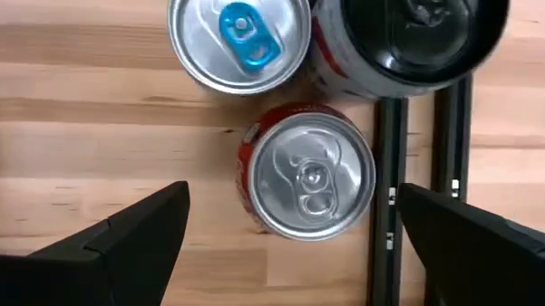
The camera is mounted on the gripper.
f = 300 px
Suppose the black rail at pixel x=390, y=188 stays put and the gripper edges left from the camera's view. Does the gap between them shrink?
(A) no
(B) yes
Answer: (A)
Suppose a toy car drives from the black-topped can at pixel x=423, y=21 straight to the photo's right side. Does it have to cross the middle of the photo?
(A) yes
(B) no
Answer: (B)
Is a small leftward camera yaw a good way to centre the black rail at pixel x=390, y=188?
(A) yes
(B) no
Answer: (B)
